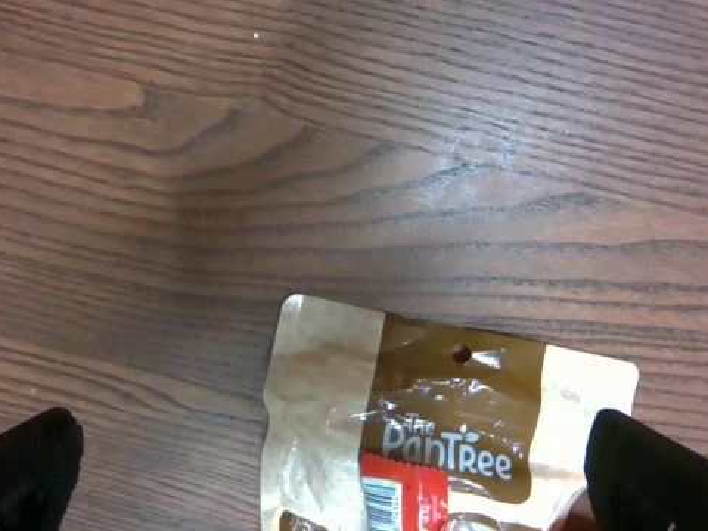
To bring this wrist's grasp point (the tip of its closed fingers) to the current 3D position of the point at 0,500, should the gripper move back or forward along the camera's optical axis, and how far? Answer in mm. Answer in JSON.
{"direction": "back", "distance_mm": 25}

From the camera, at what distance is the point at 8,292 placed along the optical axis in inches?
7.99

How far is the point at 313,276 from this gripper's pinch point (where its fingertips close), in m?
0.112

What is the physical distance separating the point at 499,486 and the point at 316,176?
14.3cm

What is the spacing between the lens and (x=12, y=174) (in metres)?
0.192

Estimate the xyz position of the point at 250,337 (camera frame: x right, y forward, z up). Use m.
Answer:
(-0.046, 0.208, -0.031)

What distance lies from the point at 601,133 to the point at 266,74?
0.434 feet

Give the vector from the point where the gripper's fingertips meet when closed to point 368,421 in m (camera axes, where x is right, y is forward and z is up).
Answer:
(0.012, 0.098, -0.029)

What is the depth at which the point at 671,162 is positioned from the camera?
7.62 inches

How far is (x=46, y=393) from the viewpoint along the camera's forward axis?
21.3cm

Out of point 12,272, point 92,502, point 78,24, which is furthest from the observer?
point 92,502

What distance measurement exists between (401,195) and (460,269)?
39mm

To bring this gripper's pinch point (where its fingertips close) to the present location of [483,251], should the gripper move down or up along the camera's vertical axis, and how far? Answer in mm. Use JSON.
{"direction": "up", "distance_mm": 40}

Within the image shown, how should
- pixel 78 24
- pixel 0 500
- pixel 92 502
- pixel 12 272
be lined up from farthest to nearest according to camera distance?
pixel 92 502 → pixel 12 272 → pixel 78 24 → pixel 0 500

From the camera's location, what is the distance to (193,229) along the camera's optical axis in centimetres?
19.8

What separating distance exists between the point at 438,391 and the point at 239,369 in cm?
8.7

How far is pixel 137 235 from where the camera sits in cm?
19.8

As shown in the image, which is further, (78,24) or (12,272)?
(12,272)

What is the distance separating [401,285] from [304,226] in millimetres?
48

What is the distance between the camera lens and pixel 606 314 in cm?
20.6

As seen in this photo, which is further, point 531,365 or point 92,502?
point 92,502

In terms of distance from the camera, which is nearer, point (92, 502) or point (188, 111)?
point (188, 111)

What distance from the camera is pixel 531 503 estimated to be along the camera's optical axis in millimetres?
193

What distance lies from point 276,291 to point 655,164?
0.524ft

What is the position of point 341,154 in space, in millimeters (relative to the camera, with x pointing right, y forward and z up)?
(-5, 192, 44)

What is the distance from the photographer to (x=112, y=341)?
20.8 cm

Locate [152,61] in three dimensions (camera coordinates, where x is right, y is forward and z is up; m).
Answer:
(-0.079, 0.184, 0.081)
